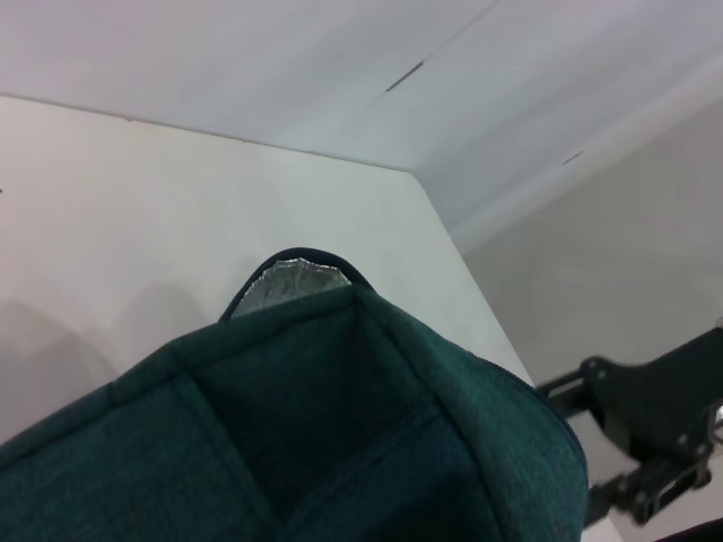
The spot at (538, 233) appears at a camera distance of 1.54m.
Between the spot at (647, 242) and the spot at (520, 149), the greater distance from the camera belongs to the spot at (647, 242).
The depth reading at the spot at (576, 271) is 1.52m.
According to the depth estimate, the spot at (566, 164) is 1.26m from the camera.
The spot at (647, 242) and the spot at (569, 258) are 0.16m apart.
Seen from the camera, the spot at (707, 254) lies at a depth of 1.42m.
